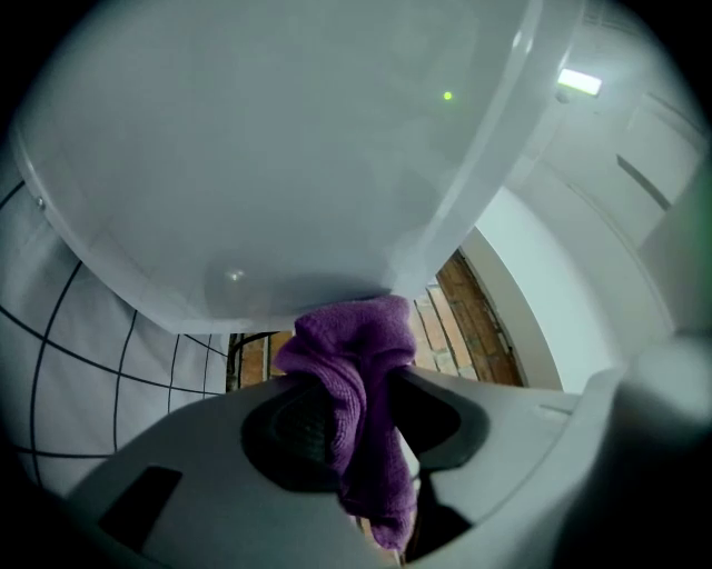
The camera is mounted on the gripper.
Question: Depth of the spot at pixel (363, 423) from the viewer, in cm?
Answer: ~7.9 cm.

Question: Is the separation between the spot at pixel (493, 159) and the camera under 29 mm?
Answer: No.

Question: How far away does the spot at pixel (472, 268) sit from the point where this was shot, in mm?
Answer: ~521 mm.

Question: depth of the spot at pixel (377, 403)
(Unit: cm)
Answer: ~8.1 cm.

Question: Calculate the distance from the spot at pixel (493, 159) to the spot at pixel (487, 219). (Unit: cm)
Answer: ~71.7 cm.

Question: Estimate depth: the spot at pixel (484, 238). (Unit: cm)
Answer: ~45.1 cm.

